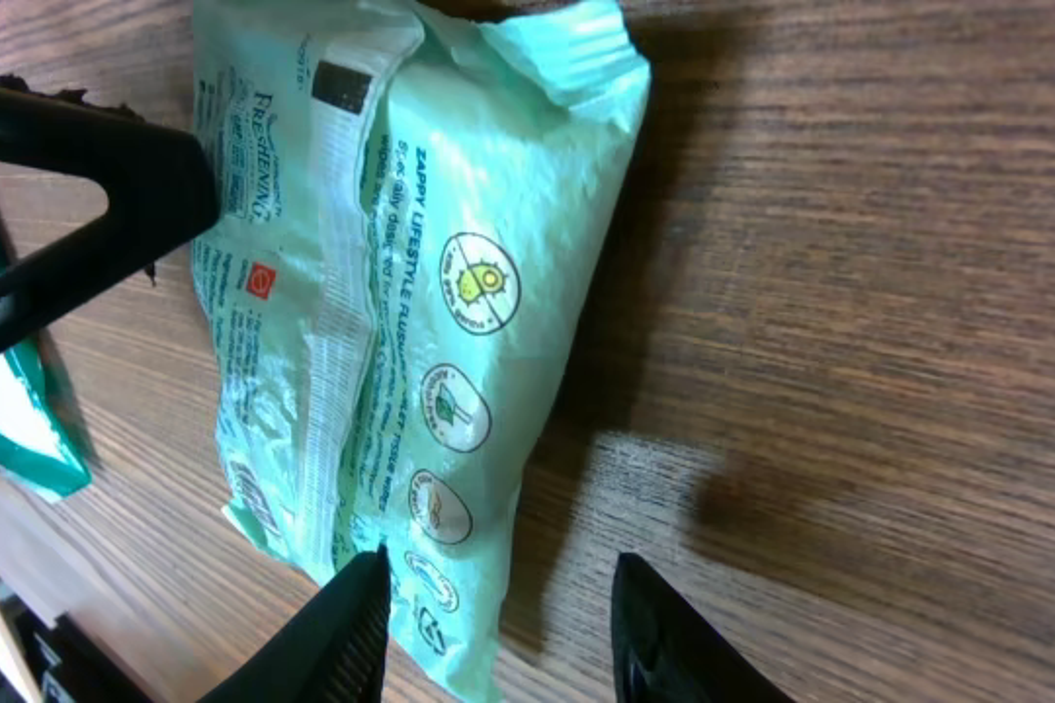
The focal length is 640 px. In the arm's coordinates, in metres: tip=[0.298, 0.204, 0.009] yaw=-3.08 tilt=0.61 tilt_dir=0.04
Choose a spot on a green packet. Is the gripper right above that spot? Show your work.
Green packet: at (417, 135)
Spot straight below the gripper: (516, 563)
Gap right in the picture ≈ -0.011 m
Gap up in the picture ≈ 0.063 m
Picture right, in the arm's axes = (cos(yaw), sin(yaw)) = (cos(-3.08), sin(-3.08)) = (-0.998, -0.062)
Picture up, in the arm's axes = (-sin(yaw), cos(yaw)) = (0.062, -0.998)
Move = gap right × picture right + gap up × picture up = -0.011 × (-0.998, -0.062) + 0.063 × (0.062, -0.998) = (0.015, -0.062) m
Goal = tip + move = (0.298, 0.204) + (0.015, -0.062) = (0.313, 0.142) m
Length of the move = √(0.015² + (-0.062)²) = 0.064 m
Lined up (within 0.02 m)? 0.064 ≥ 0.02, so no
